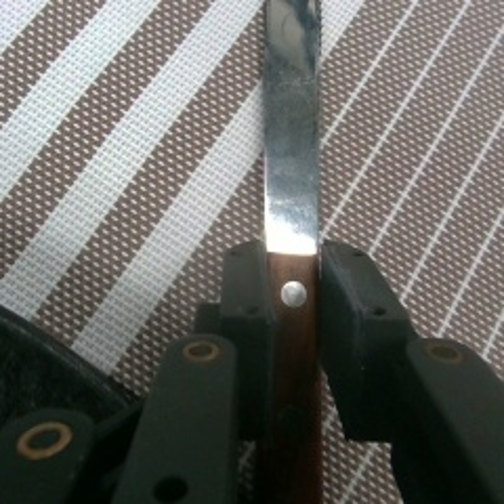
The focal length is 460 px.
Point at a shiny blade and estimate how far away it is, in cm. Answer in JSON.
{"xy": [284, 173], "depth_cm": 10.0}
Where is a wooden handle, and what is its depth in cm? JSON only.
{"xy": [288, 458], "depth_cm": 8.6}
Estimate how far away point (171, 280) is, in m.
0.111
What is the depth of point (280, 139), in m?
0.102
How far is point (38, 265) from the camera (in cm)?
10.9
